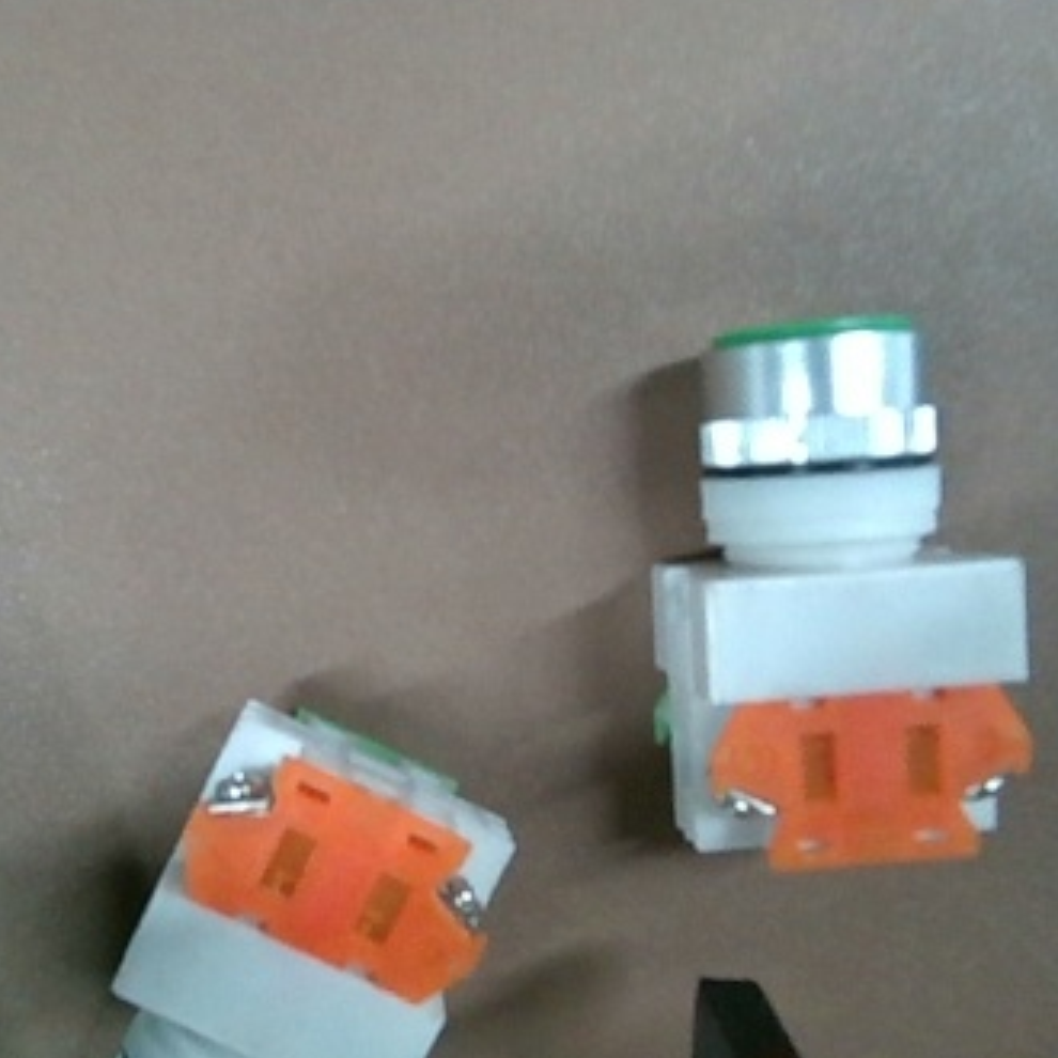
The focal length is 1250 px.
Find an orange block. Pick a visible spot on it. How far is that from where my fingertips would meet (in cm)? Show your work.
Where the fingertips would meet: at (329, 1051), depth ≈ 16.4 cm
Orange block: at (338, 870), depth ≈ 14.2 cm
Ahead = object depth - fingertip depth = 14.2 - 16.4 = -2.2 cm
Right of the fingertips ≈ 0.2 cm
Down from the fingertips ≈ -2.9 cm
Straight-line distance = √(ahead² + right² + down²) = √((-2.2)² + 0.2² + (-2.9)²) = 3.6 cm
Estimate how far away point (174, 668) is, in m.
0.166
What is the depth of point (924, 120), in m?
0.160
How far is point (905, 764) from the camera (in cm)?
13.9
